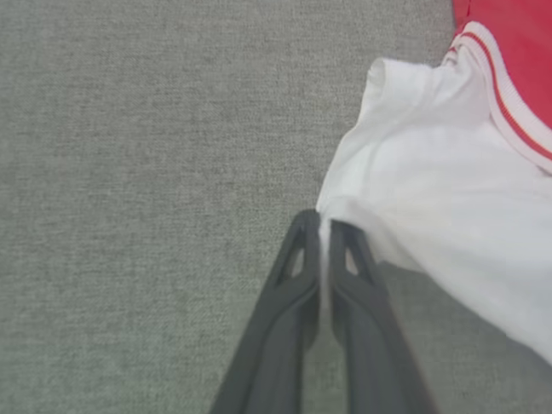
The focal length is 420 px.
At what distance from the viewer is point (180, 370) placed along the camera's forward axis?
13.5 centimetres

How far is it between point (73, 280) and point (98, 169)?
1.59 inches

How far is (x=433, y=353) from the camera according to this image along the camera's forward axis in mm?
132

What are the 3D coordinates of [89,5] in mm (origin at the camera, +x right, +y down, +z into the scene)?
(-85, -93, 201)

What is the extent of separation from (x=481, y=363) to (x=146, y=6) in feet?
0.667

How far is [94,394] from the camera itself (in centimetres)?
13.5

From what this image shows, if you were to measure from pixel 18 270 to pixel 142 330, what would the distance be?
47 millimetres

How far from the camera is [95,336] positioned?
0.462 feet

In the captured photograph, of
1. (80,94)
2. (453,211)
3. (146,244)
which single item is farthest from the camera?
(80,94)

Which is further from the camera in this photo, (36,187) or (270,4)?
(270,4)

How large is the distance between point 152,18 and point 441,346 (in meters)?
0.182

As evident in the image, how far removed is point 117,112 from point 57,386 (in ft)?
0.322

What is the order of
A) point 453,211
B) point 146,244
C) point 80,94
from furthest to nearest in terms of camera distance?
point 80,94 → point 146,244 → point 453,211

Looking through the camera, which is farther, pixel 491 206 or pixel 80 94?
pixel 80 94

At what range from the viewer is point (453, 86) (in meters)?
0.149

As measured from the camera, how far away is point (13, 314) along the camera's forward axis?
0.145m

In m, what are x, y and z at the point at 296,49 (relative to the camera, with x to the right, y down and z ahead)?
(0.009, -0.069, 0.181)

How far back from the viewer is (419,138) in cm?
14.4

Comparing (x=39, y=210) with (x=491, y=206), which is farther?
(x=39, y=210)

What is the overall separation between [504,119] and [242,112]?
4.13 inches

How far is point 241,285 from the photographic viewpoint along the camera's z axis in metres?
0.143

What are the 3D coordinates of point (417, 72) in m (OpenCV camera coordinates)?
(0.052, -0.050, 0.146)

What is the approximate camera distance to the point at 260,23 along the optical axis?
0.190m
